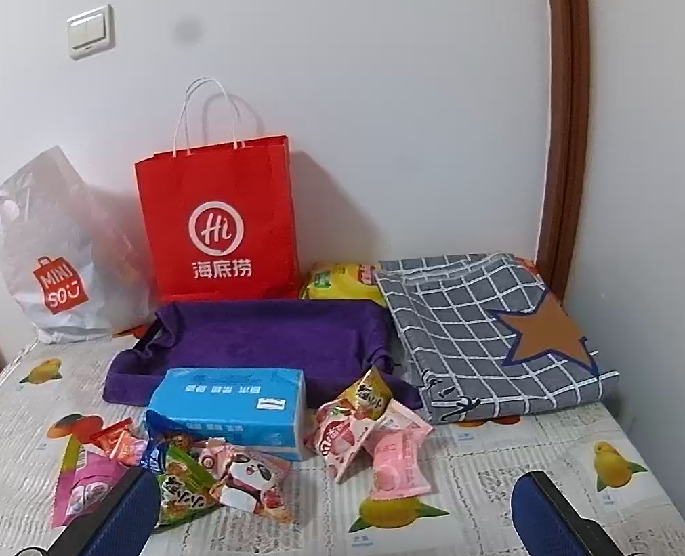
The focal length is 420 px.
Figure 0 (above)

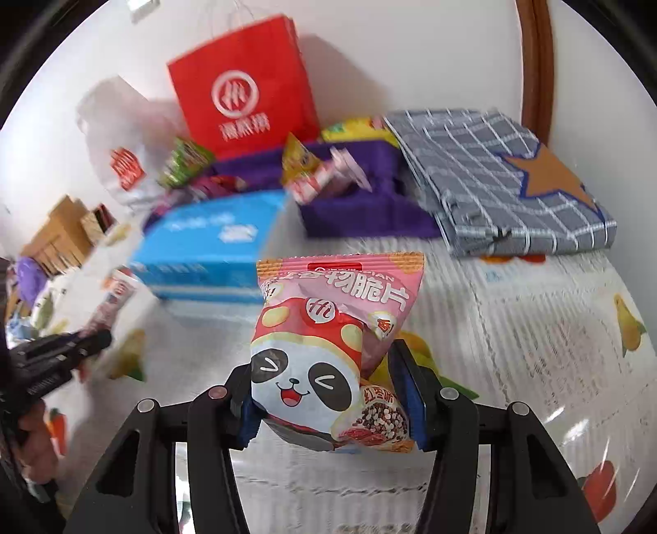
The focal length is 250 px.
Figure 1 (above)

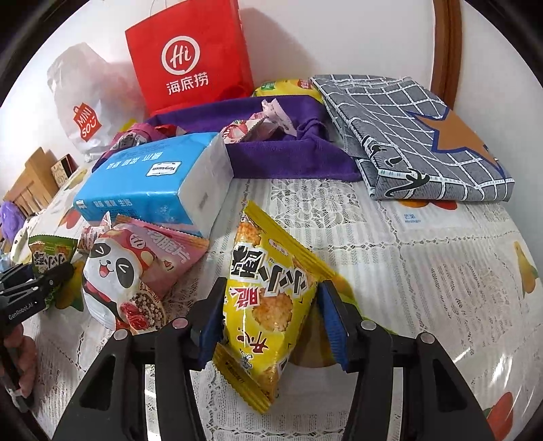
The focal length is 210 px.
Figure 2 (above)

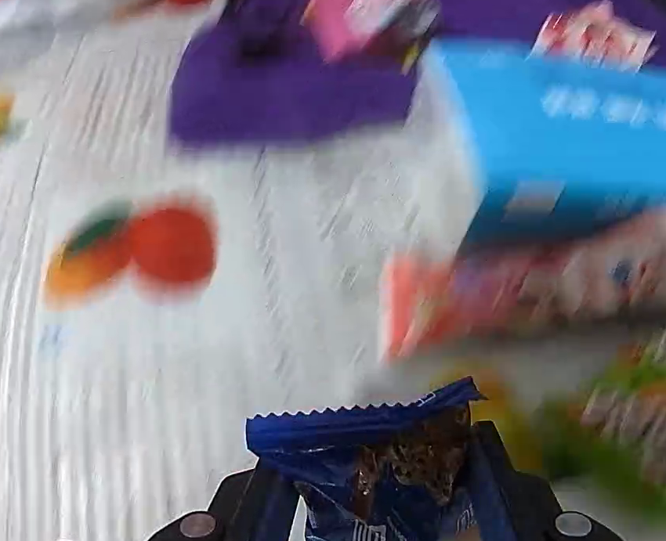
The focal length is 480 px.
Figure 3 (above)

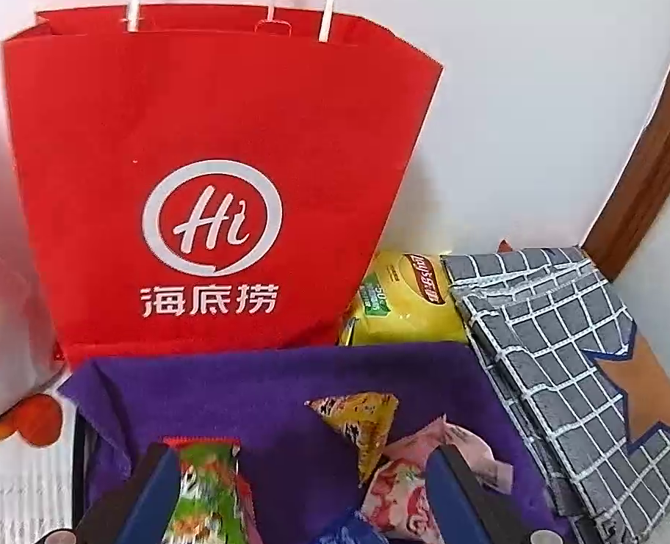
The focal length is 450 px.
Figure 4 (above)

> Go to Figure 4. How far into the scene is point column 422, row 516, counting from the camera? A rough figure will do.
27 cm
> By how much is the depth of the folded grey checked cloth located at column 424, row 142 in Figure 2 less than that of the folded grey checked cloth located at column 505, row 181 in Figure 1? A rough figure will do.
4 cm
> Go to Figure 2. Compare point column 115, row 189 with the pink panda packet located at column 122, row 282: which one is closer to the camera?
The pink panda packet located at column 122, row 282
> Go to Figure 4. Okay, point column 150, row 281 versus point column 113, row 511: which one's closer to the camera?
Point column 113, row 511
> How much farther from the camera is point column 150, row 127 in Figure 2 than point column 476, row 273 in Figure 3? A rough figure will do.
7 cm
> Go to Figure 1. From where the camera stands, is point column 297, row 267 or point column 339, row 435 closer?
Point column 339, row 435
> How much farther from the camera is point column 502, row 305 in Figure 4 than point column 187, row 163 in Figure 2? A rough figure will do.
32 cm
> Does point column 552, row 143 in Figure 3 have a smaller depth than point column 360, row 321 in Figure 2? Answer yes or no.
No
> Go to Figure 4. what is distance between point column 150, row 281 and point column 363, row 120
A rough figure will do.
16 cm
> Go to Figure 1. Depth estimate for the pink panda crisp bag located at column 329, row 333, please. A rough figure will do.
9 cm
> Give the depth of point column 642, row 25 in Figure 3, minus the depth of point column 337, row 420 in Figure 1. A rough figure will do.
22 cm
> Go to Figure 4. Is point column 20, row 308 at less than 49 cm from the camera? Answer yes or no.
Yes
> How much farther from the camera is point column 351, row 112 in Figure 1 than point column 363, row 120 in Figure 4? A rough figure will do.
18 cm
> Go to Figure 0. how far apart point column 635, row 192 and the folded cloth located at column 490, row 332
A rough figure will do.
31 cm
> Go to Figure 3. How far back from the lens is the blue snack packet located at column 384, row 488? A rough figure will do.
10 cm
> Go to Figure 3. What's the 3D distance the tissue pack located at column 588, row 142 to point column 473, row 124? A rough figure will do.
4 cm
